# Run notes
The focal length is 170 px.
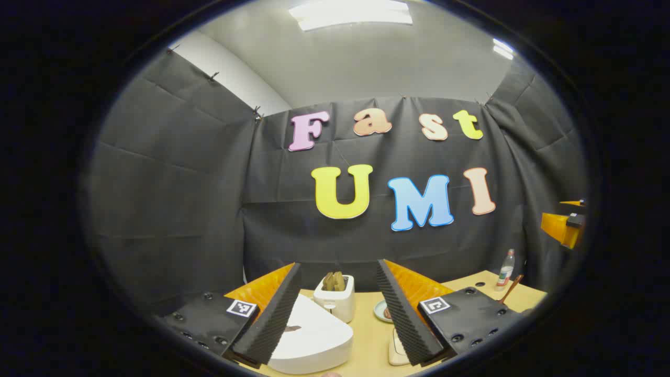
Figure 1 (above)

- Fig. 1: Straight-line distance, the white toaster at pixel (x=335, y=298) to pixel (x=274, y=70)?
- Around 3.306 m.
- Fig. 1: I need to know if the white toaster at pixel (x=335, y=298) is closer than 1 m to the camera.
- yes
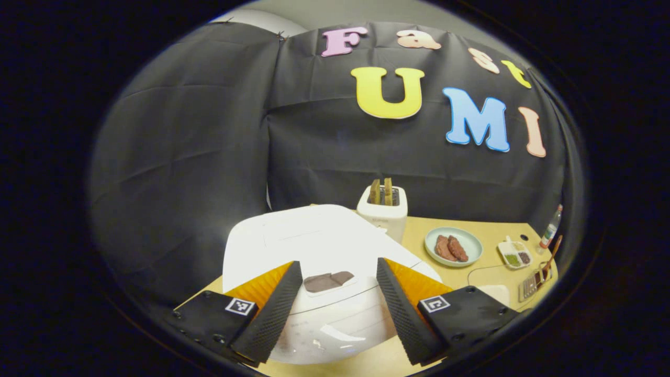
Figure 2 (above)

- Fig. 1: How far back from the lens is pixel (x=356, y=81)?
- That's 2.207 m.
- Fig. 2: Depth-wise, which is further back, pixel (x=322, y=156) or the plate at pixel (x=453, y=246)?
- Pixel (x=322, y=156) is farther.
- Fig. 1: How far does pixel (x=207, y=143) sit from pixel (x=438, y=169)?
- Straight line: 1.398 m.
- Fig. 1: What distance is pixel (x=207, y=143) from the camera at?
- Looks like 0.790 m.
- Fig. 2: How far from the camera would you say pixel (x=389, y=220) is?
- Looks like 0.414 m.
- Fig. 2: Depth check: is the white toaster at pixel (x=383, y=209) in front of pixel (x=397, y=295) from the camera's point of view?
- no
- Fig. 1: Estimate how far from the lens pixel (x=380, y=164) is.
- About 0.900 m from the camera.
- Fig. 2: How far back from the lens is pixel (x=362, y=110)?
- Looks like 0.679 m.
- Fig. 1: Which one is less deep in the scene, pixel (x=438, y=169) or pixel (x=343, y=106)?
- pixel (x=438, y=169)
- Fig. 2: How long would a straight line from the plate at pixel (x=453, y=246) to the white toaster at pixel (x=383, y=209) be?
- Best guess: 0.286 m.
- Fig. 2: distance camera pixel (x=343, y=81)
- Somewhere near 0.668 m.
